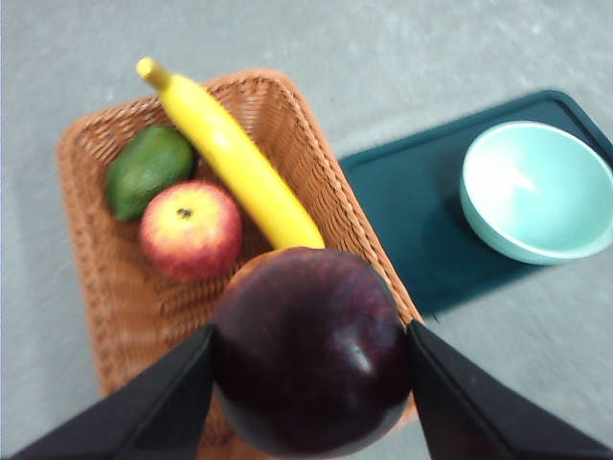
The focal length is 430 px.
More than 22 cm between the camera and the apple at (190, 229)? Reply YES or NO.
YES.

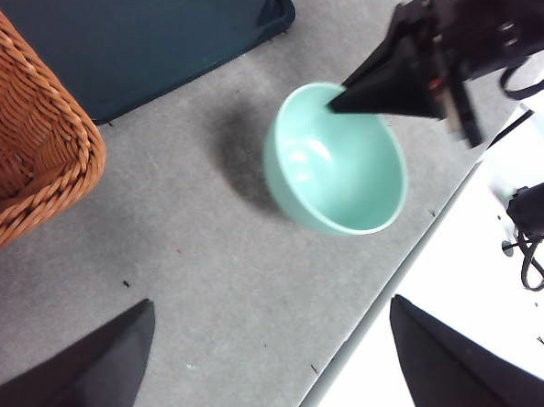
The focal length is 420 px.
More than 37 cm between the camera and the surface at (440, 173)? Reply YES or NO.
YES.

